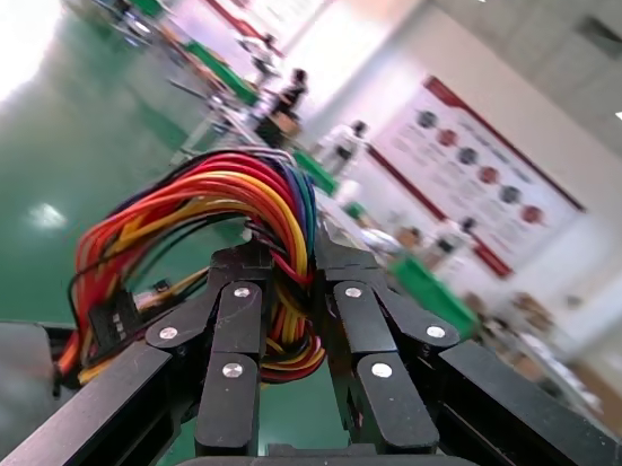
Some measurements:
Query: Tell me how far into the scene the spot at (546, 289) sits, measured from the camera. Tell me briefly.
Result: It's roughly 6.43 m from the lens.
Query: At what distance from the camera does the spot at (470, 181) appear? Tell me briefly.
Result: Somewhere near 6.48 m.
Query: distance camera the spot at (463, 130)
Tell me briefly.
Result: 6.42 m or so.
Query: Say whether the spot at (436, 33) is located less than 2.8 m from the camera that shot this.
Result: no
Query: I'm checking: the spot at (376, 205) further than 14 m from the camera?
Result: no
